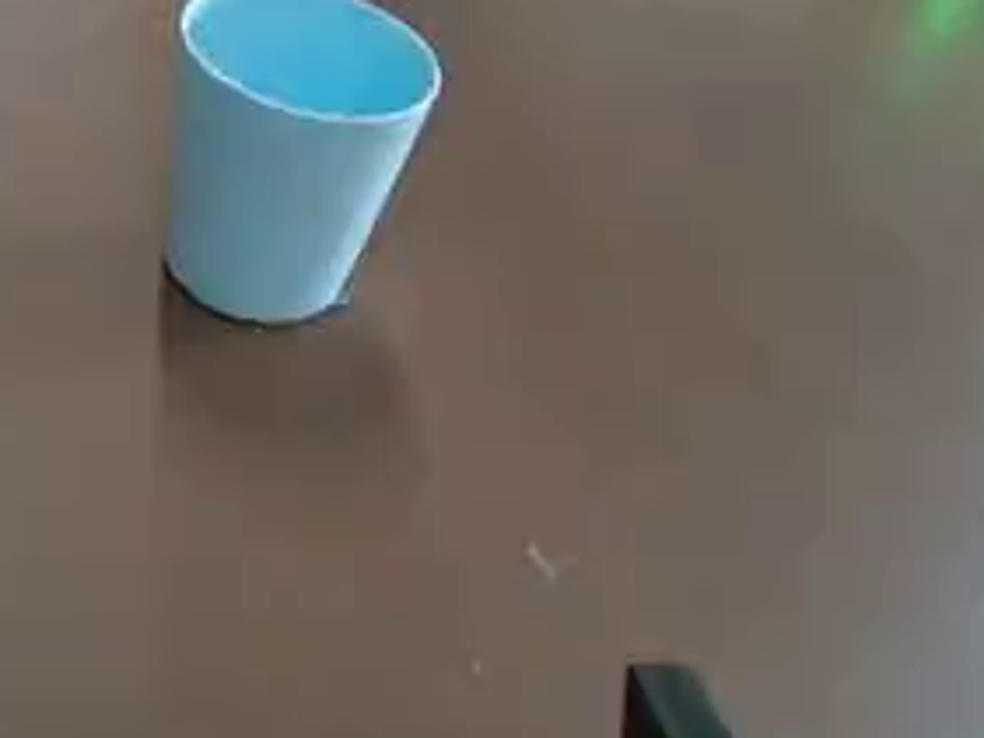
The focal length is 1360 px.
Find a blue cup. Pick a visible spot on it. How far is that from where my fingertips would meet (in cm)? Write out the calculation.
Where the fingertips would meet: at (231, 680), depth ≈ 15.6 cm
Blue cup: at (271, 222), depth ≈ 38.6 cm
Ahead = object depth - fingertip depth = 38.6 - 15.6 = 23.0 cm
Right of the fingertips ≈ -0.1 cm
Down from the fingertips ≈ -5.6 cm
Distance = √(ahead² + right² + down²) = √(23.0² + (-0.1)² + (-5.6)²) = 23.7 cm
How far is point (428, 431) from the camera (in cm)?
39.7
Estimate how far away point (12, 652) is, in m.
0.302
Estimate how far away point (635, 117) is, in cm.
60.1
